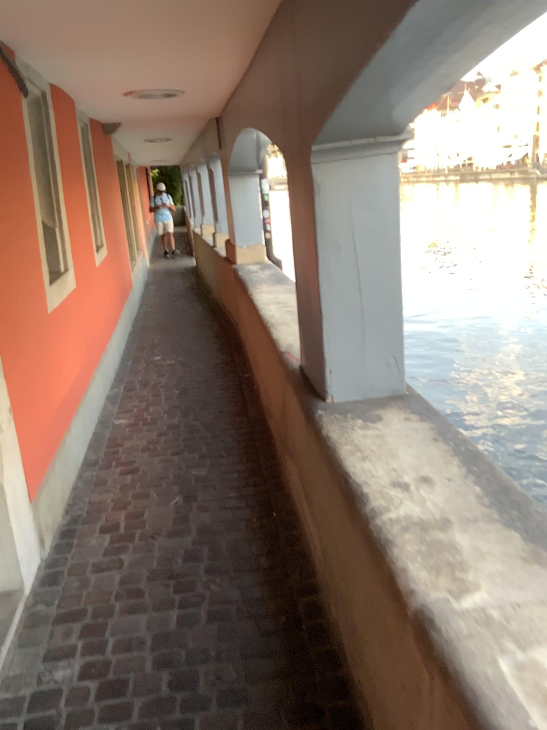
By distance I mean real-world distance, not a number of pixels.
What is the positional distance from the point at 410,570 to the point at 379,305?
3.50ft

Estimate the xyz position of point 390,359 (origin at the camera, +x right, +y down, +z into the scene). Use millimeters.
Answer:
(417, -13, 2152)

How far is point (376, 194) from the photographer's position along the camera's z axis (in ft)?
6.46

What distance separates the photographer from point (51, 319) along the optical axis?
2.93 meters

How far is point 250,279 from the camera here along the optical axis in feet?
15.7

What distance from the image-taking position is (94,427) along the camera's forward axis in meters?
3.71

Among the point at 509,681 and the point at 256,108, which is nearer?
the point at 509,681

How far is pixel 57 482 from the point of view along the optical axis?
2777 mm

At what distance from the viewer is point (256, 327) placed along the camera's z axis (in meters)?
3.81

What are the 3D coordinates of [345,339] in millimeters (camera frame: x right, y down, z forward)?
(246, -82, 2090)

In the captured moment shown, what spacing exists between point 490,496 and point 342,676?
2.42 feet

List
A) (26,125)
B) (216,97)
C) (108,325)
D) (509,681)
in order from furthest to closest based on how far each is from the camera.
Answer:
1. (108,325)
2. (216,97)
3. (26,125)
4. (509,681)

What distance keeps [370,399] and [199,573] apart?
3.05 ft

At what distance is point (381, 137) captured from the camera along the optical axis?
5.97ft

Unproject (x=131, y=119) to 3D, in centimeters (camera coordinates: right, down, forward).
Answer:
(-117, -198, 486)

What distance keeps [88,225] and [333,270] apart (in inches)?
111

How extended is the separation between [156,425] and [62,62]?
6.76 feet

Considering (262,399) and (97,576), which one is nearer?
(97,576)

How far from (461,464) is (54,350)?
81.9 inches

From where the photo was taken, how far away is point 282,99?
2.13 metres

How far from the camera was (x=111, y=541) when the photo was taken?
2512 mm

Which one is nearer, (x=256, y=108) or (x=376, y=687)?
(x=376, y=687)

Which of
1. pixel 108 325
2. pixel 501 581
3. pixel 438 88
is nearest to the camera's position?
pixel 501 581
